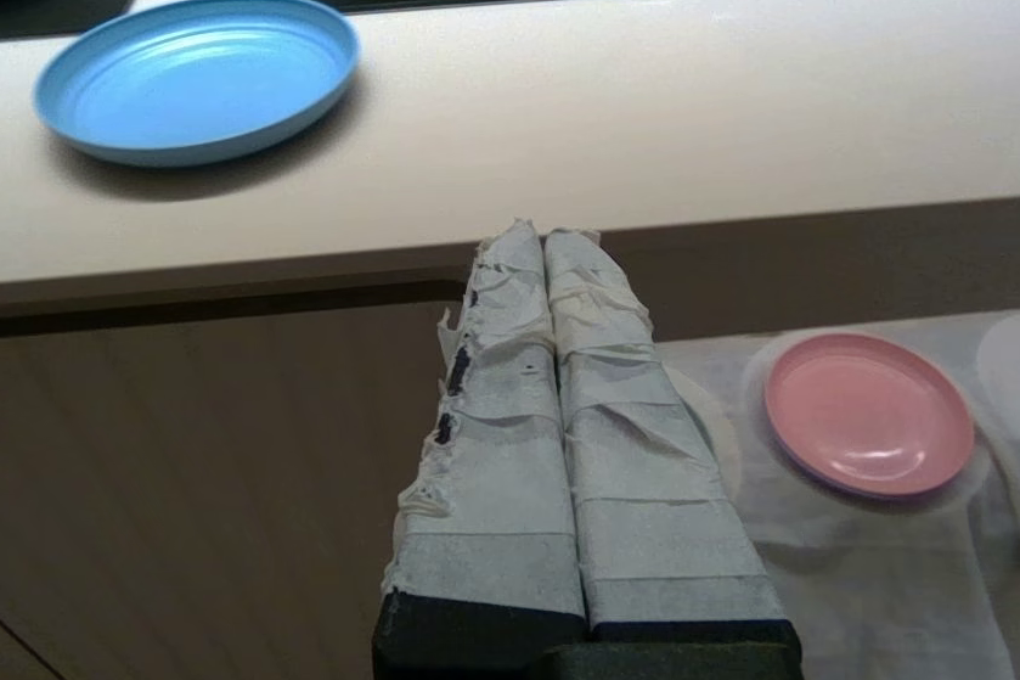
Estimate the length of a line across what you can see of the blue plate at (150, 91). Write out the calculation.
Physical size: about 19.3 cm
Endpoints: (38, 114), (357, 50)
Size in the image = sqrt((357 - 38)^2 + (114 - 50)^2) = 325 px
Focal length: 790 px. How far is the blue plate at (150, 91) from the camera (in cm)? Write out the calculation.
Depth = focal length * physical size / size in the image = 790 * 19.3 / 325 = 46.9 cm
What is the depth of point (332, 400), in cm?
46.8
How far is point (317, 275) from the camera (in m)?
0.416
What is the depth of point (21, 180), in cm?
45.1
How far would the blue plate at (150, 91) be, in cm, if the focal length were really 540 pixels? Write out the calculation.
Depth = focal length * physical size / size in the image = 540 * 19.3 / 325 = 32.1 cm
